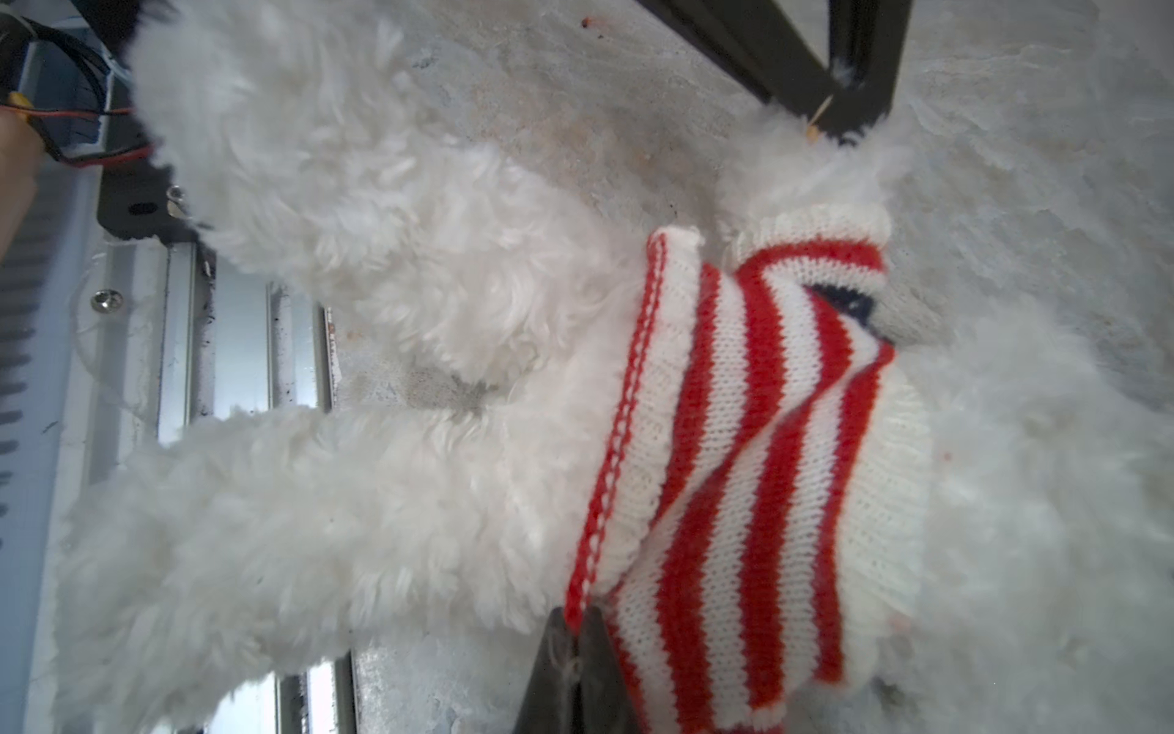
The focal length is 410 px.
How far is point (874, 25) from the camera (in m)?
0.106
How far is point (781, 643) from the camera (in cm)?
9.4
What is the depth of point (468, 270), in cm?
11.5
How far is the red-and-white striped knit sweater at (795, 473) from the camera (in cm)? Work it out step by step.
True span ≈ 7.6 cm
Edges: (606, 456), (927, 485)
Span in pixels = √((927 - 606)² + (485 - 456)²) = 322 px
Depth = focal length × true span / span in pixels = 410 × 7.6 / 322 = 9.7 cm
